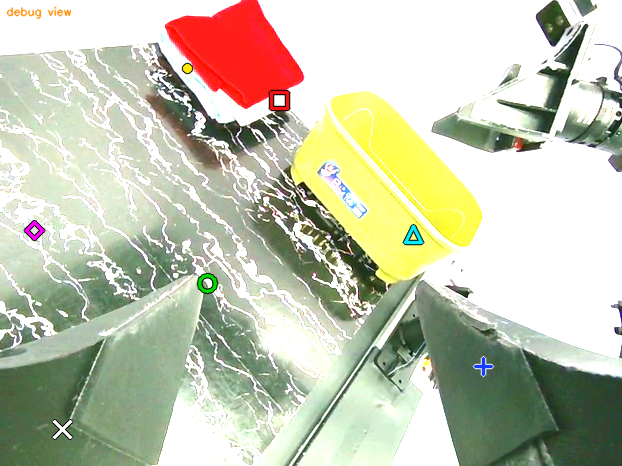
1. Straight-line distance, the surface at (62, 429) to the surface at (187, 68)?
Approx. 77.2 cm.
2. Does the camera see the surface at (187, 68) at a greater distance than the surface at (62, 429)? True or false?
True.
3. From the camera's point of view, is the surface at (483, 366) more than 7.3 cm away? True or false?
True.
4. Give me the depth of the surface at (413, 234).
Approx. 66.1 cm.
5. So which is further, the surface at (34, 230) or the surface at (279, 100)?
The surface at (279, 100).
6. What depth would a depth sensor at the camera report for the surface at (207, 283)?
Approx. 56.1 cm.
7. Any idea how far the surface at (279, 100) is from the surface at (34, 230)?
Approx. 49.7 cm.
